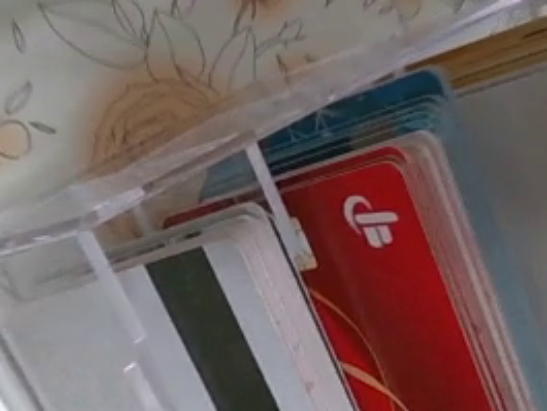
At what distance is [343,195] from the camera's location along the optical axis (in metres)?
0.147

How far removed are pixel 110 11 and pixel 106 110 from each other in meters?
0.022

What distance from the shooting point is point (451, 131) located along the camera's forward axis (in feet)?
0.487

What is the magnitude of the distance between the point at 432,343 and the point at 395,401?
0.016m

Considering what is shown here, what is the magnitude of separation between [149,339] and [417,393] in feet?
0.175

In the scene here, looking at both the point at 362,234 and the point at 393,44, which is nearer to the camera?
the point at 362,234

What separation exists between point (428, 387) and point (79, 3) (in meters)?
0.111

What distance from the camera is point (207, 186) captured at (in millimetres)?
158

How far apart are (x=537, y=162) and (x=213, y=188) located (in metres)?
0.063

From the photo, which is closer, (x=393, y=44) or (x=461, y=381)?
(x=461, y=381)

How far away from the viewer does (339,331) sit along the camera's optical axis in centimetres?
15.7

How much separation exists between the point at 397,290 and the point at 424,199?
0.059 ft

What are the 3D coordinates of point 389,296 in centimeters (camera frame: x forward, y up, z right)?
(15.1, -1.7, 2.2)

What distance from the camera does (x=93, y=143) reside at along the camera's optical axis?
0.182 m

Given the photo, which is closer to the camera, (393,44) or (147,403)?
(147,403)

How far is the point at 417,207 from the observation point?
14.4 centimetres

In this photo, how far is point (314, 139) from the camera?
15.5 cm

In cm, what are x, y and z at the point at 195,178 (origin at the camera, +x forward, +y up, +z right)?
(16.4, 0.5, -1.6)

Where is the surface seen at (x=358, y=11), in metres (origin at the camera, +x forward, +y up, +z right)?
(0.225, 0.052, 0.023)

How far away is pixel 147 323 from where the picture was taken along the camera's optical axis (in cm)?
14.8

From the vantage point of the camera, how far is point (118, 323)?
15.0 cm
